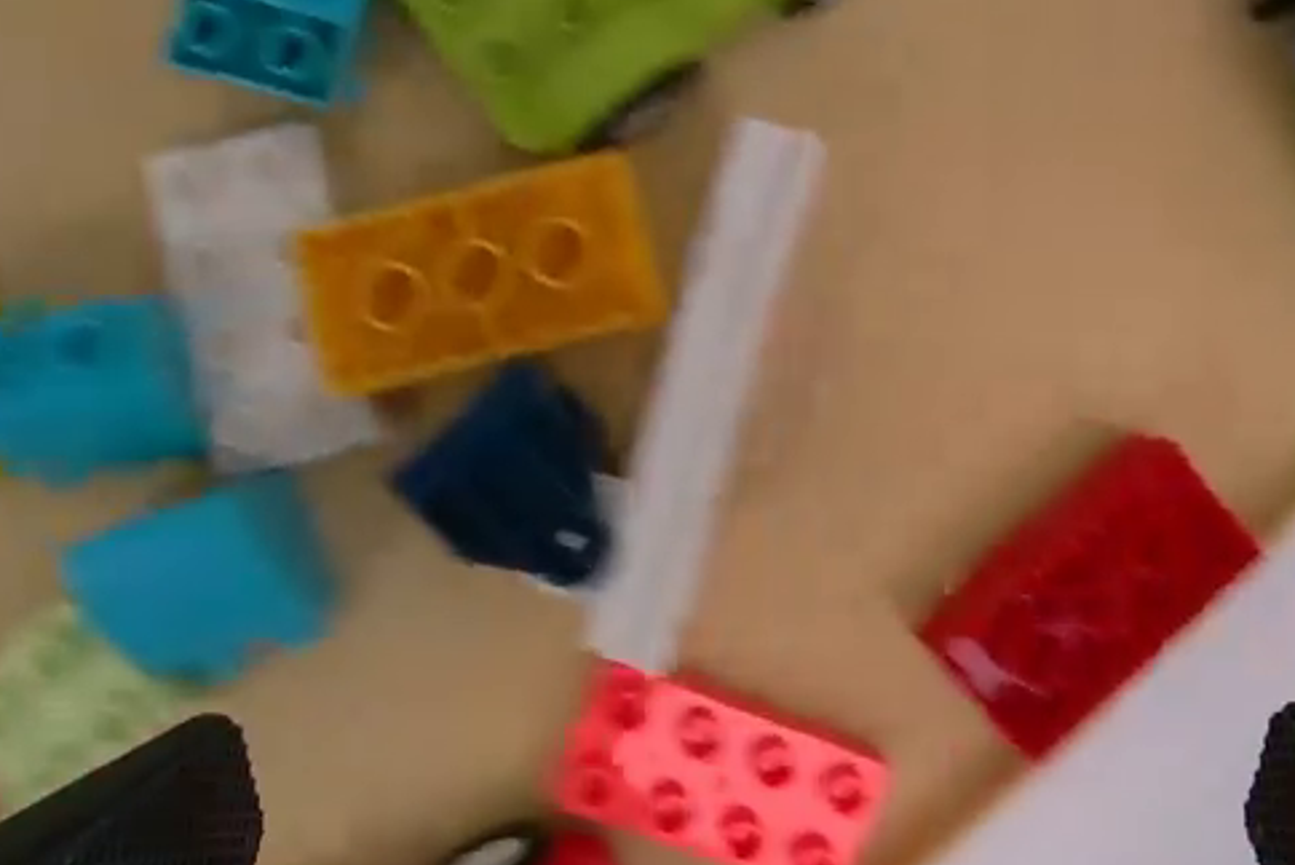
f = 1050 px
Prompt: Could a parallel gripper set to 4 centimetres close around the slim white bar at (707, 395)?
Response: yes

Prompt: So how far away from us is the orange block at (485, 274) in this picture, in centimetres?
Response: Somewhere near 19.7 centimetres.

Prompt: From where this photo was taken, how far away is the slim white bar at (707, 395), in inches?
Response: It's 7.2 inches away.

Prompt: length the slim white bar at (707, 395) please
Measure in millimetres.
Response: That's around 96 millimetres.

